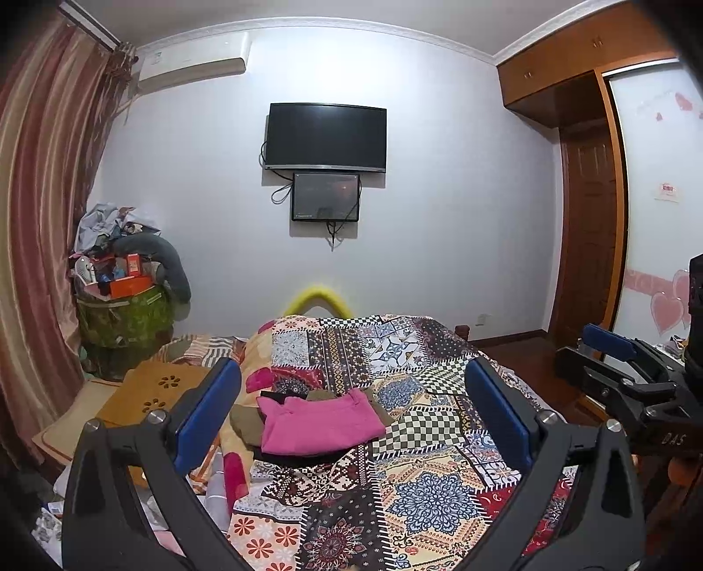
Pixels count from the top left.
Could you estimate how far the multicolour patchwork quilt at (430, 496) is from the camera?
Answer:
Approximately 0.29 meters.
So how far away from us is the black wall-mounted TV at (325, 137) in this picture?
Answer:
The black wall-mounted TV at (325, 137) sits about 1.42 meters away.
Which sits in front relative to the camera, the spot at (460, 151) or the spot at (458, 420)?
Answer:
That would be the spot at (458, 420).
From where this photo was taken, how far away is the spot at (356, 100)?
Answer:
I'd say 1.45 meters.
how much behind the spot at (289, 493) is the spot at (293, 161)
Answer:
About 1.05 meters further away.
Distance of the spot at (455, 424) from the lens?
Answer:
Estimated at 0.50 meters.
What is the depth value of the spot at (285, 219)?
Answer:
Close to 1.56 meters.
